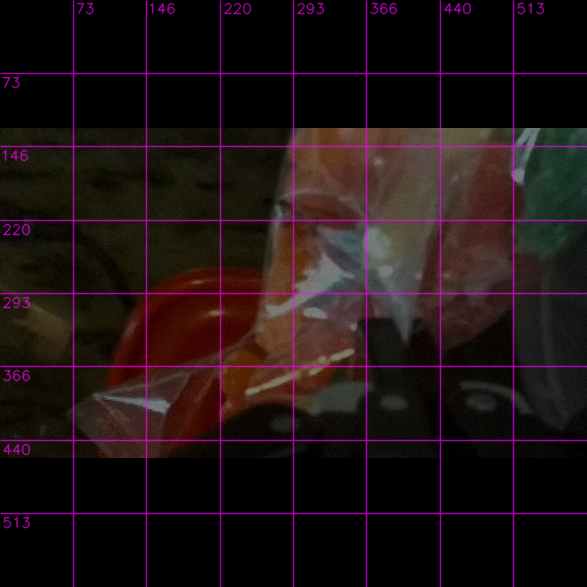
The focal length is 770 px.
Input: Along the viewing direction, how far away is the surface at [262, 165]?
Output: Approximately 32.8 cm
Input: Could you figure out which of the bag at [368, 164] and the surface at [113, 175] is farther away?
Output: The surface at [113, 175]
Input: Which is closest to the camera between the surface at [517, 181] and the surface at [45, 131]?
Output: The surface at [517, 181]
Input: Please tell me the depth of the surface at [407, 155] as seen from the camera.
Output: Approximately 16.2 cm
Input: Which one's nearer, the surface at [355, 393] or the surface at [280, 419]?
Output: The surface at [280, 419]
